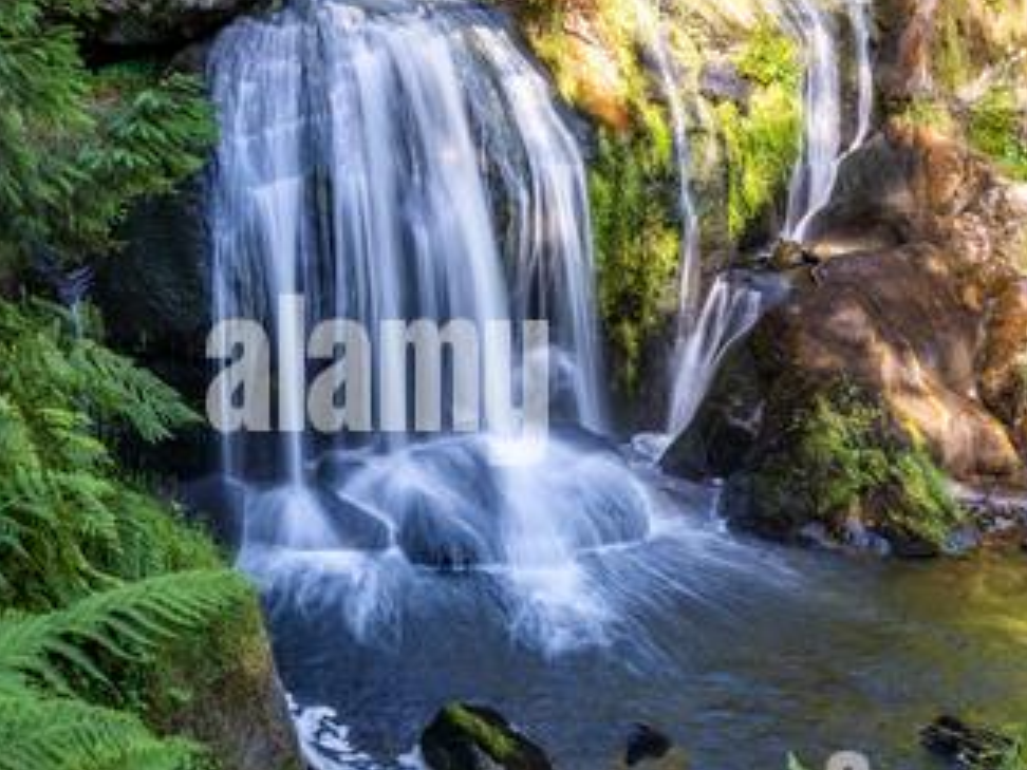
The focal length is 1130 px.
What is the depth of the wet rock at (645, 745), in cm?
706.6
